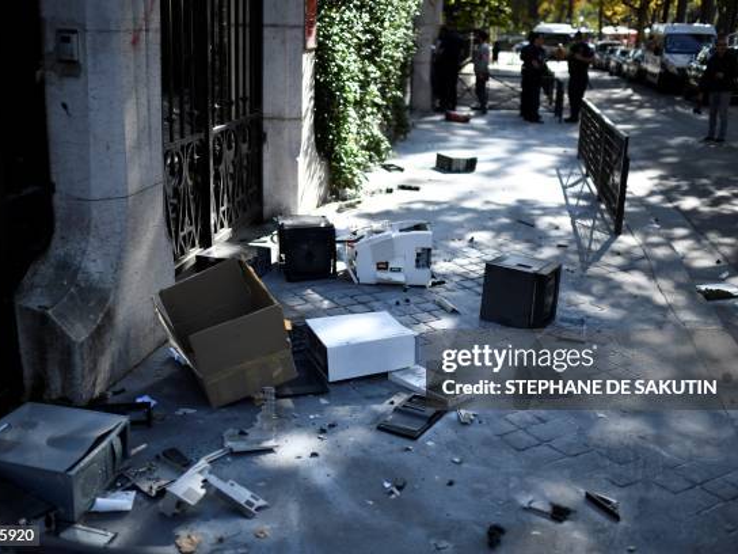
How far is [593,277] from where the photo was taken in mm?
9030

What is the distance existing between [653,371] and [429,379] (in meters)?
1.72

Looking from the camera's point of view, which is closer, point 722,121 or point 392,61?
point 392,61

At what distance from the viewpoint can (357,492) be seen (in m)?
4.97

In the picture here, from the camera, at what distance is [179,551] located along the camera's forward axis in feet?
14.3

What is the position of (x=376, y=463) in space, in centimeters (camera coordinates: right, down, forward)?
(4, 109, 529)

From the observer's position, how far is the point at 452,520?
15.5ft

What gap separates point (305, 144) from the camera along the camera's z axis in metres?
11.0

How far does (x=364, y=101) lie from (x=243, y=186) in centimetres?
318

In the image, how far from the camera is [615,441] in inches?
224

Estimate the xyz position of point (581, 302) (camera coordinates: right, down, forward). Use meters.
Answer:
(1.94, 0.23, 8.31)

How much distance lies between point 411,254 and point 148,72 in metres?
3.09

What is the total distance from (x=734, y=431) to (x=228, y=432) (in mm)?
3263

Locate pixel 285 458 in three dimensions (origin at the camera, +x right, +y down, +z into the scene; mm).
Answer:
(-492, 1067, 5312)

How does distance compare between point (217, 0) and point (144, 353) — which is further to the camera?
point (217, 0)

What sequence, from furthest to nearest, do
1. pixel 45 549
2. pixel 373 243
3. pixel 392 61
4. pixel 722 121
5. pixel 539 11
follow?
1. pixel 539 11
2. pixel 722 121
3. pixel 392 61
4. pixel 373 243
5. pixel 45 549

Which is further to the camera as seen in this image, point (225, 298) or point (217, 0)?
point (217, 0)

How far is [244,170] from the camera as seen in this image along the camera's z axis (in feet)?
33.7

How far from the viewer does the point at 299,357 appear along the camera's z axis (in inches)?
264

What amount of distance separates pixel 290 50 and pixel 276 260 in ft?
8.73

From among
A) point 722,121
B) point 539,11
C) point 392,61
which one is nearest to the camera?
point 392,61

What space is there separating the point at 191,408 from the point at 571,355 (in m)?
2.99

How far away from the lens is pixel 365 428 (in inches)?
226
